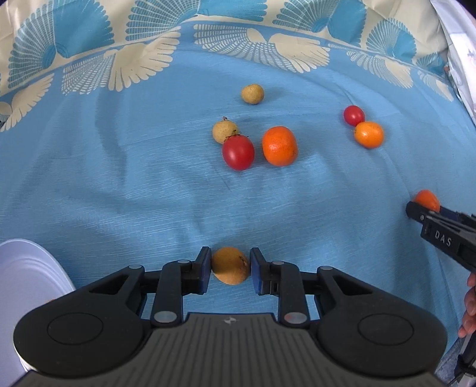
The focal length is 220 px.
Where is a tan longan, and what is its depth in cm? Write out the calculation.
Location: (231, 265)
Endpoints: (230, 246), (230, 285)
Size in the image = 285 - 246 = 39 px
Real size ~ 2.6 cm
Distance = focal length * real size / size in the image = 220 * 2.6 / 39 = 14.7 cm
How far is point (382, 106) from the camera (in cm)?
27.2
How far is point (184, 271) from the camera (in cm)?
10.0
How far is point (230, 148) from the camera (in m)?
0.195
